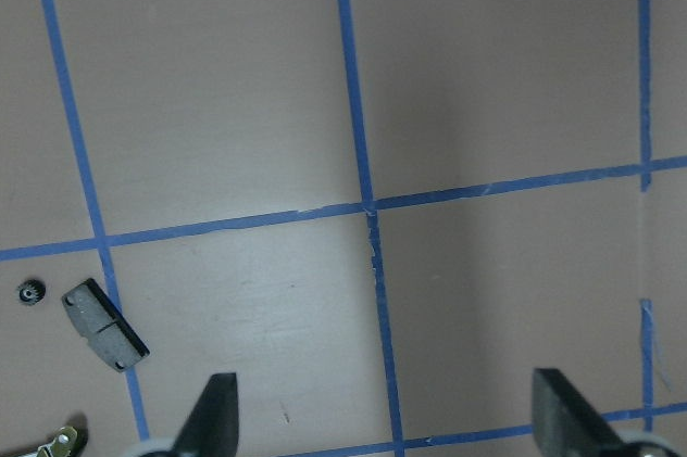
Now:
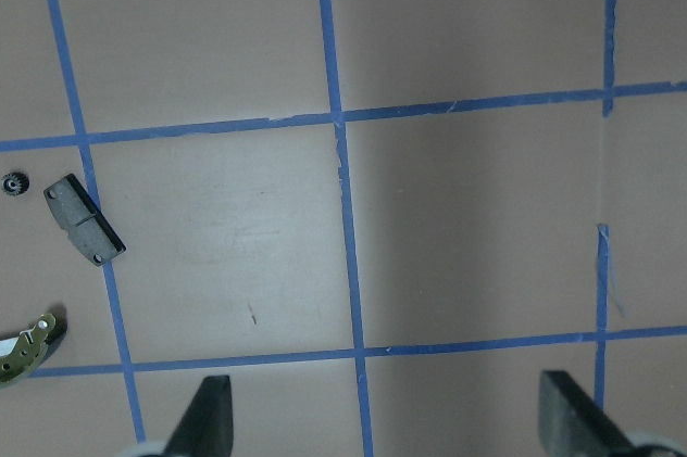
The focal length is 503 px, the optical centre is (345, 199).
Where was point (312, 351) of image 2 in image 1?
[350, 446]
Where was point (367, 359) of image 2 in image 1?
[407, 451]
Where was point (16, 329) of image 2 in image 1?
[34, 443]
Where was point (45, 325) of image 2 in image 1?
[65, 439]
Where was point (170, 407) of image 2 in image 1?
out of view
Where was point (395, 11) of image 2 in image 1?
[424, 97]
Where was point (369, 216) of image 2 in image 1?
[405, 305]
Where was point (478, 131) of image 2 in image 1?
[515, 213]
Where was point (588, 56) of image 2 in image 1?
[623, 133]
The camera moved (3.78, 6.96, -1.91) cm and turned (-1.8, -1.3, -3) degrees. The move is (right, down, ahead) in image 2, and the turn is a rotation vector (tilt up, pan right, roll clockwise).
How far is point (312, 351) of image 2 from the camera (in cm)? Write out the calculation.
In image 1: (350, 446)
Lens distortion: small
Without the rotation = (350, 446) rotated by (1.8, 1.3, 3) degrees = (349, 427)
Disparity in y = 427 − 351 = 76 px
Pixels from centre = 427 − 199 = 228 px
Depth = (focal length × move down − pixels from centre × move ahead) / disparity = (503 × 6.96 − 228 × (-1.91)) / 76 = (3500.88 − (-435.48)) / 76 = 3936.36 / 76 = 51.8 cm
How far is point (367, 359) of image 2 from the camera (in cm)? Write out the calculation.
In image 1: (407, 451)
Lens distortion: small
Without the rotation = (407, 451) rotated by (1.8, 1.3, 3) degrees = (405, 435)
Disparity in y = 435 − 359 = 76 px
Pixels from centre = 435 − 199 = 236 px
Depth = (focal length × move down − pixels from centre × move ahead) / disparity = (503 × 6.96 − 236 × (-1.91)) / 76 = (3500.88 − (-450.76)) / 76 = 3951.64 / 76 = 52.0 cm
